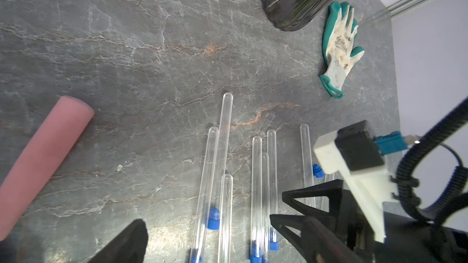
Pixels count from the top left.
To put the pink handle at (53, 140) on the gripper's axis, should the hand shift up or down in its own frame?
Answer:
up
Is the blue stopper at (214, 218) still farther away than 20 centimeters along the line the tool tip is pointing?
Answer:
no
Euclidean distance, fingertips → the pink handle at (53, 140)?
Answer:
14.3 centimeters
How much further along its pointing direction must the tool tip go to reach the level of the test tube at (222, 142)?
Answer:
13.6 centimeters
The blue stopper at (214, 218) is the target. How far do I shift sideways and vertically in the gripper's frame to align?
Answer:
0.7 centimeters to the left and 9.2 centimeters down
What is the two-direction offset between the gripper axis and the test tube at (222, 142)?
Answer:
0.3 centimeters to the right and 2.9 centimeters down
